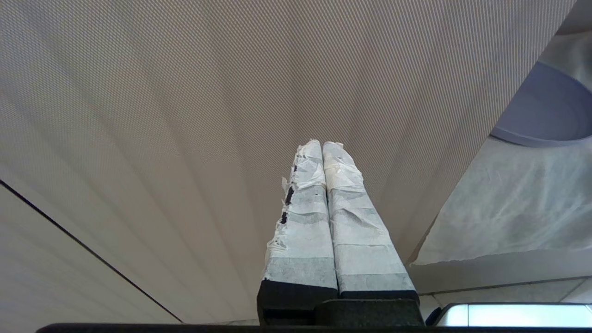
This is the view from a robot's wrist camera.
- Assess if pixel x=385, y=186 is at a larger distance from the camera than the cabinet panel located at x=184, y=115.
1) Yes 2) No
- 1
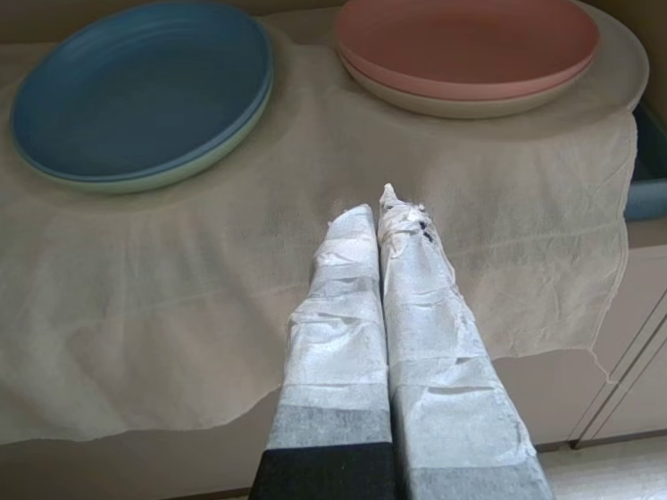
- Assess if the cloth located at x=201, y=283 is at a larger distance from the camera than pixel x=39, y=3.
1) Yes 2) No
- 2
